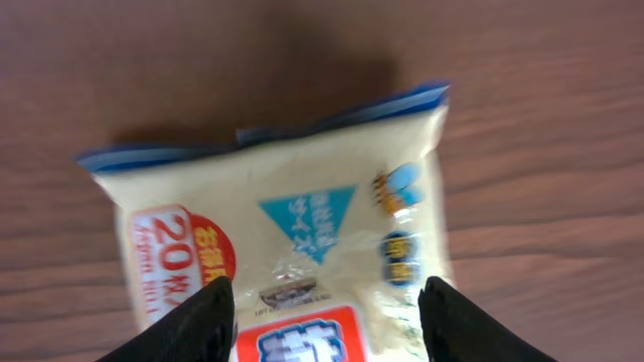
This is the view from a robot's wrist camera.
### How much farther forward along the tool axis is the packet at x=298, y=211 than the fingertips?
0.9 inches.

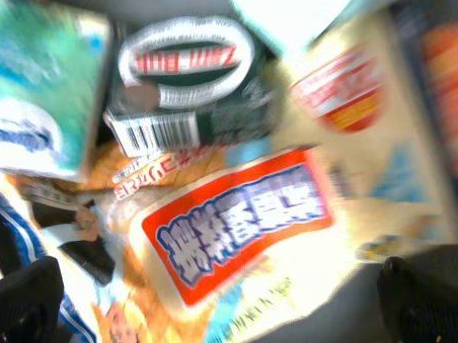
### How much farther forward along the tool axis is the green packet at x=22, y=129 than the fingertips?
2.6 inches.

